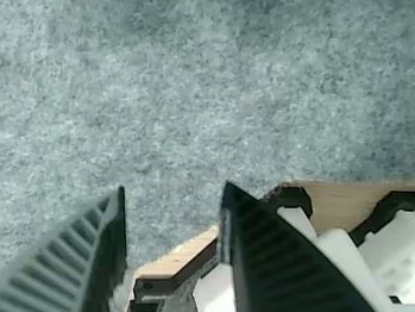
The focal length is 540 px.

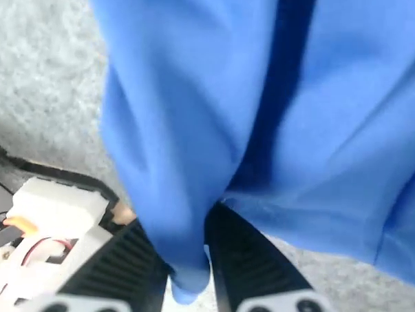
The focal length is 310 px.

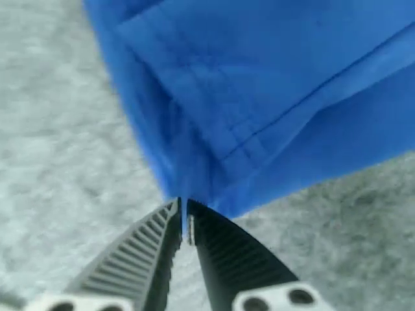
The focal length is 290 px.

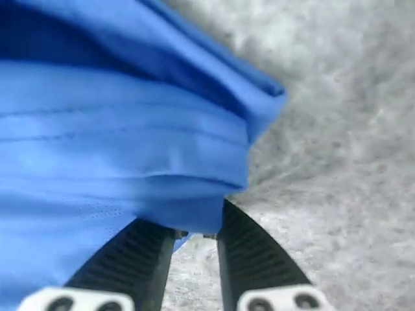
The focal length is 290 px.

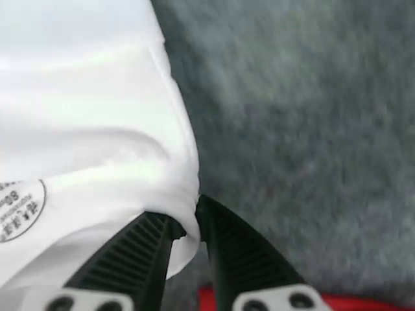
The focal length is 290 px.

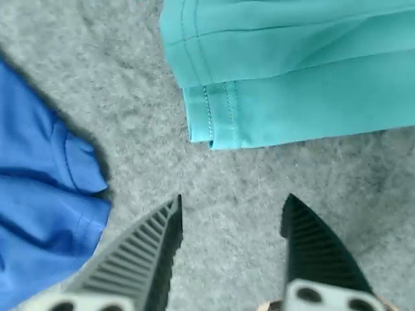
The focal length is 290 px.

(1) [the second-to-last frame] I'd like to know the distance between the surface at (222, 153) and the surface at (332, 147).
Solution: About 53 mm
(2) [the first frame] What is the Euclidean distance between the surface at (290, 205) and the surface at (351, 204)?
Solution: About 32 mm
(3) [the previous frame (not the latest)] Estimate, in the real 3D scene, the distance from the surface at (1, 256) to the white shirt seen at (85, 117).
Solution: About 77 mm
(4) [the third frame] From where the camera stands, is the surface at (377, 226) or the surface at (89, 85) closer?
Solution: The surface at (89, 85)
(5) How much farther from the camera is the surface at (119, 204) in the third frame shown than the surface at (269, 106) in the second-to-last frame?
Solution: 31 mm
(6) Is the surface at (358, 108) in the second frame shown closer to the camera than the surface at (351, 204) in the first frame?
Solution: Yes
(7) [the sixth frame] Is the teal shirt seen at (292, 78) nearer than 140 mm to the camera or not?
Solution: No
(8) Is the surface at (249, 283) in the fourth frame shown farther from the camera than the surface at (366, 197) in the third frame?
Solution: No
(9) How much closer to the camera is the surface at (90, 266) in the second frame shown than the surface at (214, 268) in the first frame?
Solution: 133 mm
